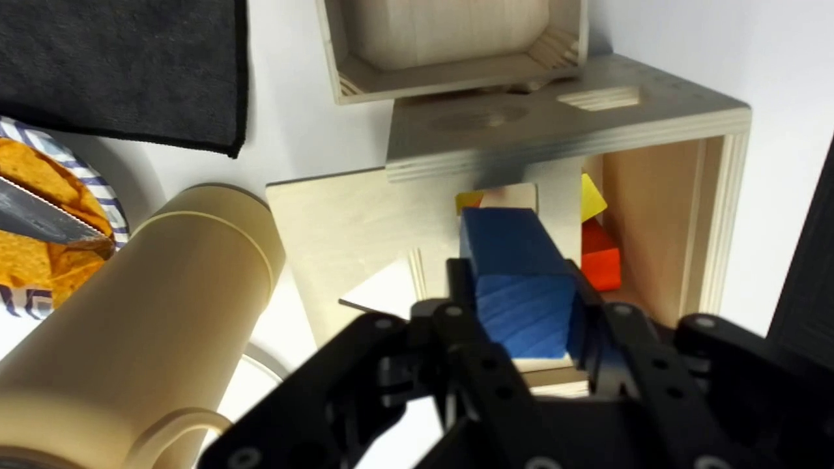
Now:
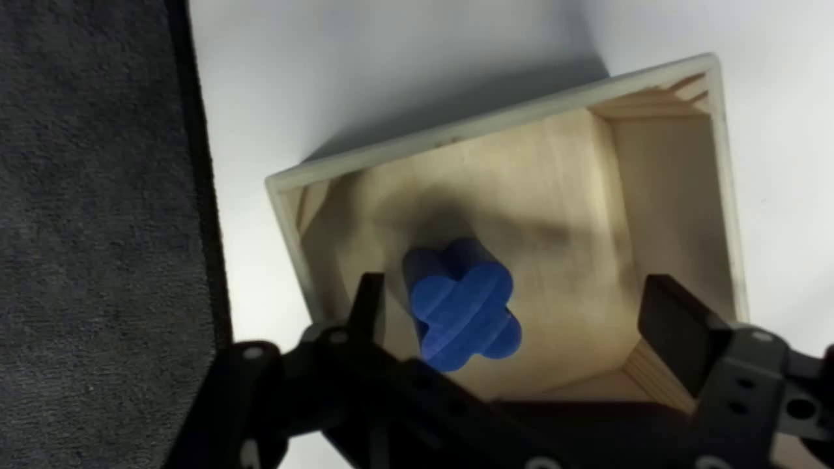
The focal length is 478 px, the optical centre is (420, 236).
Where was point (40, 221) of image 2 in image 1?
out of view
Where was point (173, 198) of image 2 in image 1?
out of view
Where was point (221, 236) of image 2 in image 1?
out of view
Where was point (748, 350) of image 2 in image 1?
on the gripper
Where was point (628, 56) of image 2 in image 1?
out of view
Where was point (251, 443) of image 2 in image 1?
on the gripper
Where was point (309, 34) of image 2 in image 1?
out of view
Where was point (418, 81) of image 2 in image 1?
out of view
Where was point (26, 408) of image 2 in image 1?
out of view
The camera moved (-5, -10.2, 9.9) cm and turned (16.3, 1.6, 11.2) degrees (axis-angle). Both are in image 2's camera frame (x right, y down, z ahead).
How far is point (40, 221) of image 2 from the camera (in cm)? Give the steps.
In image 1: out of view, so can't triangulate
Depth ~ 17.8 cm
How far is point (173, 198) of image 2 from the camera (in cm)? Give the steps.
In image 1: out of view, so can't triangulate
Depth ~ 18.1 cm
